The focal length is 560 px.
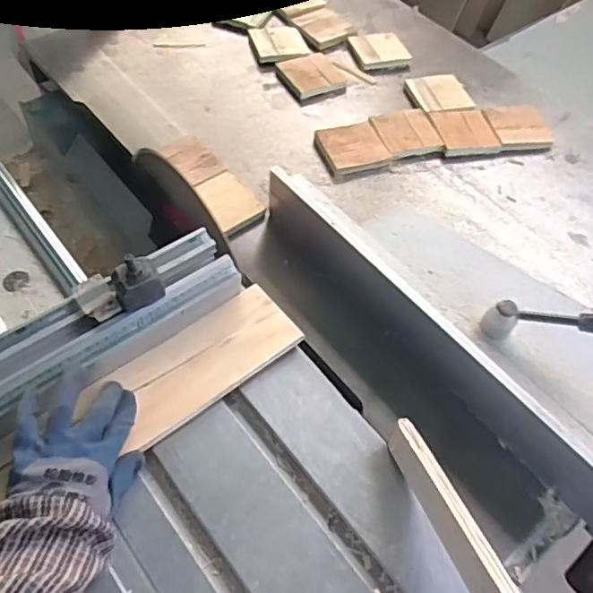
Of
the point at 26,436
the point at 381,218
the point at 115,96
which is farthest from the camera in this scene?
the point at 115,96

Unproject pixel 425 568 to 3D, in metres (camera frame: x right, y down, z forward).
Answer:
(0.118, 0.249, 0.512)

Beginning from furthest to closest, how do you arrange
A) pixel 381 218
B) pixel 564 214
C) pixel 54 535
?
pixel 564 214 > pixel 381 218 > pixel 54 535

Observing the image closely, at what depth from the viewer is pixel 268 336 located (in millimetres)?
620

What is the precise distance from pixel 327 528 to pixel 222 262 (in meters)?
0.298

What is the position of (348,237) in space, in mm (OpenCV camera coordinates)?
(60, -67, 642)

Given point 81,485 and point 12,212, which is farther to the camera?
point 12,212

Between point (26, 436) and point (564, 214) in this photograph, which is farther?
point (564, 214)

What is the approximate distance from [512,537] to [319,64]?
0.766 meters

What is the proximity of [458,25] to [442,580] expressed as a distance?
99.12 inches

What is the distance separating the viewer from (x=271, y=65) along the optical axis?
3.112 feet

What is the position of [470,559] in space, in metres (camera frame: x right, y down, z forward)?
(0.142, 0.215, 0.457)

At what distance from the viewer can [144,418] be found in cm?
55.4

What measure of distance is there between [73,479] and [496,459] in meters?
0.410

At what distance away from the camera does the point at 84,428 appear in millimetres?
507

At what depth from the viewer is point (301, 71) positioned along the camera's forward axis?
928 millimetres

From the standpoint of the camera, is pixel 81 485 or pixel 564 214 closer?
pixel 81 485

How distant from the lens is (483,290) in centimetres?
64.2

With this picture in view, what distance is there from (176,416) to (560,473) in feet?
1.257

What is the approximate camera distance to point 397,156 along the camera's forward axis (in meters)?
0.821

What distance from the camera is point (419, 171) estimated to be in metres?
0.822

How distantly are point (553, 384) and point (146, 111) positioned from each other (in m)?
0.685

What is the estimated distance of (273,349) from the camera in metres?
0.613
